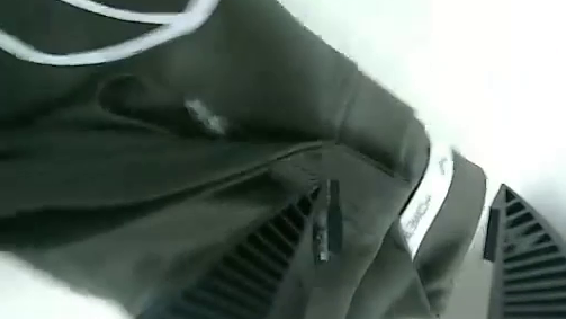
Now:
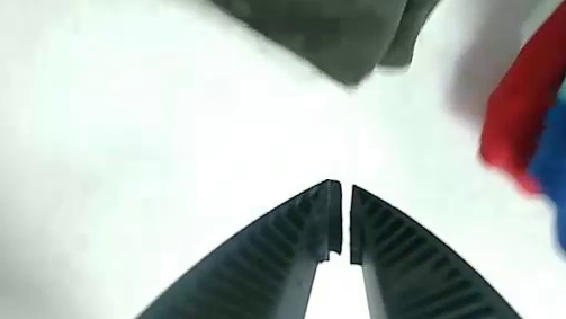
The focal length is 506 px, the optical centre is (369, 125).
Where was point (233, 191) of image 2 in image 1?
out of view
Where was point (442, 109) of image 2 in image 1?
out of view
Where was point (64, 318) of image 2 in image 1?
out of view
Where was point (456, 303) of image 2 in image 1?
on the gripper
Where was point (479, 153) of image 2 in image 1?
out of view
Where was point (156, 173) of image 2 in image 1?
out of view
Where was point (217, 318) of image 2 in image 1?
on the gripper
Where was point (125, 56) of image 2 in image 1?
out of view
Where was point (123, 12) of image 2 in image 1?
out of view
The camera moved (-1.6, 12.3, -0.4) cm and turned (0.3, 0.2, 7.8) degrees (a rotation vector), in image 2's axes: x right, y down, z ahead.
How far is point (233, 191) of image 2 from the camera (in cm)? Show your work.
In image 1: out of view, so can't triangulate
Depth ≈ 19.6 cm
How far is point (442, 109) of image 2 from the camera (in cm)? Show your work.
In image 1: out of view, so can't triangulate
Depth ≈ 20.1 cm
